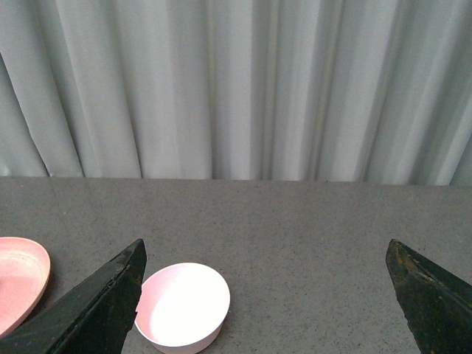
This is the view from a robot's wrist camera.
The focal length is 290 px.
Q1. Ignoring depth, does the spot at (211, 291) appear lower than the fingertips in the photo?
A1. yes

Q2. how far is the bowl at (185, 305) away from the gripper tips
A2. 14.2 in

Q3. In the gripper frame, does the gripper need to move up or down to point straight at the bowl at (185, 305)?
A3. down

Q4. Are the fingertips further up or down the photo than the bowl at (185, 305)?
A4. up

